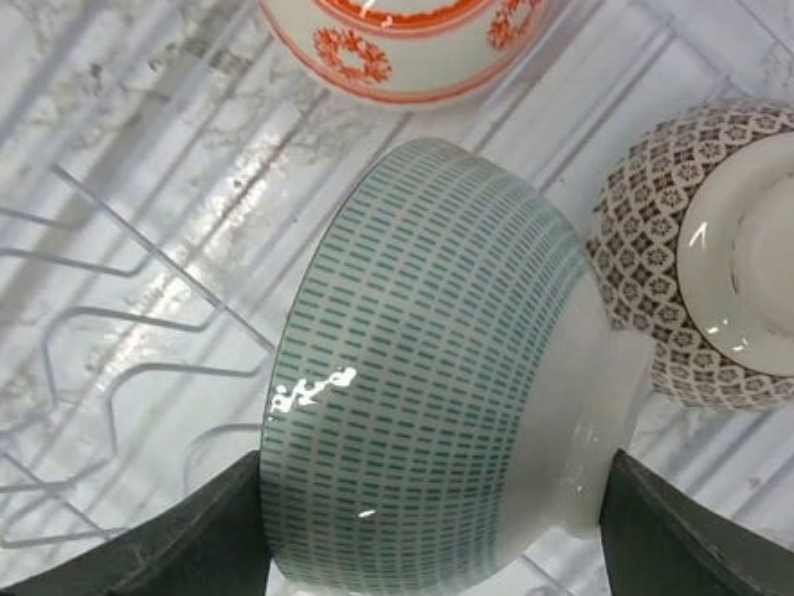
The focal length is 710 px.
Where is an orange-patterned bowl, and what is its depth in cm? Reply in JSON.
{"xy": [407, 22], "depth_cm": 21.7}
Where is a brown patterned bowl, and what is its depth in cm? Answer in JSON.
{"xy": [760, 242], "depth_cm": 20.3}
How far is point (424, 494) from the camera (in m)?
0.124
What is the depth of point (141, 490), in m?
0.311
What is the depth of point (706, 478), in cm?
30.6
